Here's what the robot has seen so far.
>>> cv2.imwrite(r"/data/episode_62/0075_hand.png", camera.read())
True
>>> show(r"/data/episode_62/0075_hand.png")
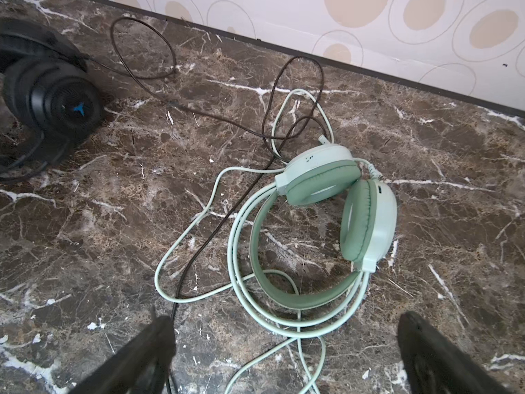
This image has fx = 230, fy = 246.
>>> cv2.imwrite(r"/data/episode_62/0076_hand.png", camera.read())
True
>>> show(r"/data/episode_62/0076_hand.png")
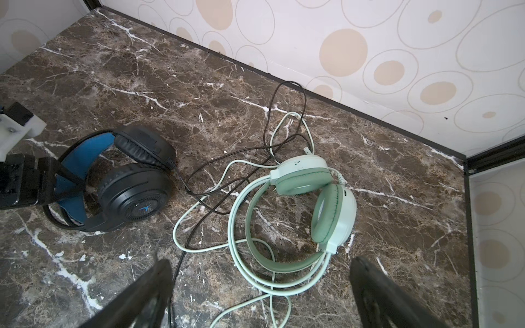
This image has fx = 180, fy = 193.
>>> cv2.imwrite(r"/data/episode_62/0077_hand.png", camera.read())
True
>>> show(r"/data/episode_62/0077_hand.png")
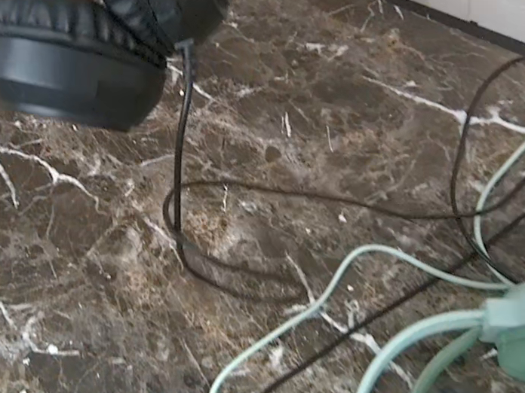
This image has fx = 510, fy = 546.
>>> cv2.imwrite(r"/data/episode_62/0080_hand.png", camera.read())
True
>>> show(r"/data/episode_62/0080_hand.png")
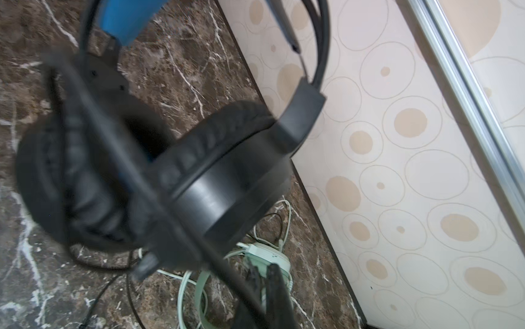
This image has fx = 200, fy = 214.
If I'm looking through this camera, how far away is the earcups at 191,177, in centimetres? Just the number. 9
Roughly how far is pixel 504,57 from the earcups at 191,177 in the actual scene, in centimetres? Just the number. 48
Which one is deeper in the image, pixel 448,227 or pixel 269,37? pixel 269,37
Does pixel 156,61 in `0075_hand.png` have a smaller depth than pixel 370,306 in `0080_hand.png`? yes
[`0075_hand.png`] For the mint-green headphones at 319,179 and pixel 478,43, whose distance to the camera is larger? pixel 478,43
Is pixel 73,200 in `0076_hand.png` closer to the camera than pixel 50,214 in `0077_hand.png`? yes
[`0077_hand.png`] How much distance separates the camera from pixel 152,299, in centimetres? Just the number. 43
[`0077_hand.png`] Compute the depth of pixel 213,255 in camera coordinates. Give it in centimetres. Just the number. 45
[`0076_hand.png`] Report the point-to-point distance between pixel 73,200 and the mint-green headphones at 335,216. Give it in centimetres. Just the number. 44
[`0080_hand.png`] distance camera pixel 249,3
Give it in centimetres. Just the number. 60
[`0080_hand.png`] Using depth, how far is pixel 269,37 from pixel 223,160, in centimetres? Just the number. 61
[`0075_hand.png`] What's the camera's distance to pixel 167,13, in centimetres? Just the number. 50
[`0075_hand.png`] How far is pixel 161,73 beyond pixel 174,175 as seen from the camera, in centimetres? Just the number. 6
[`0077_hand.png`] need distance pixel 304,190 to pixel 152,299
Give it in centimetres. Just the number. 16
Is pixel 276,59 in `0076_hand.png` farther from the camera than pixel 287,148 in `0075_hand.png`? yes
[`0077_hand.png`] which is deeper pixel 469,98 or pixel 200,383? pixel 469,98
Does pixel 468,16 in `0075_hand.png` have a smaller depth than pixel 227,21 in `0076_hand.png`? yes
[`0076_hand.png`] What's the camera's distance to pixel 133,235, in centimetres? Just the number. 33
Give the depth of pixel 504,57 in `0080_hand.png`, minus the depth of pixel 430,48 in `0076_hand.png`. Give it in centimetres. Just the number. -5
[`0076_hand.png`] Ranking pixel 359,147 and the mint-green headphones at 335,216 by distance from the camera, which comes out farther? pixel 359,147
